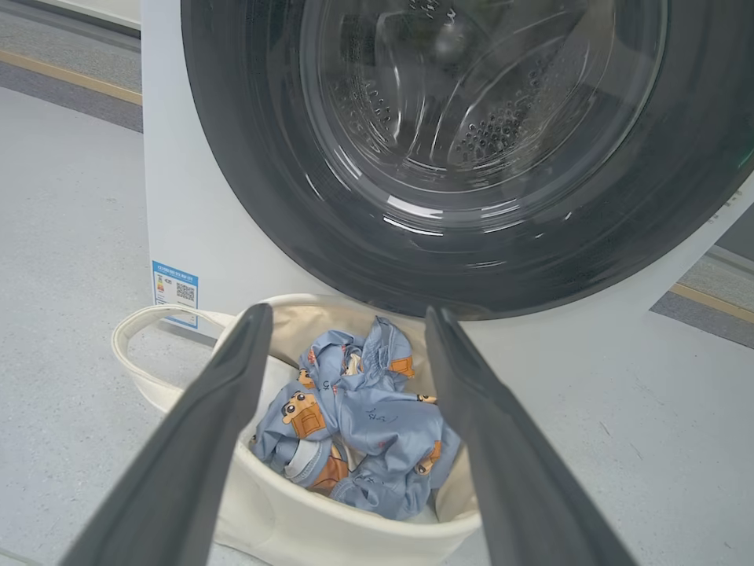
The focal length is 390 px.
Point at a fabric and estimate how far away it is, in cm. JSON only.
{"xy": [343, 419], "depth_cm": 39.6}
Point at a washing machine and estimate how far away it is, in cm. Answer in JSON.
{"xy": [479, 159], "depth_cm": 39.0}
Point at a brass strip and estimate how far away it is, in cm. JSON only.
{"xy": [85, 83], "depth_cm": 106.8}
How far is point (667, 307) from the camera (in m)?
1.163
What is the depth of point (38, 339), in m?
0.560
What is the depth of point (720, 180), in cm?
30.0
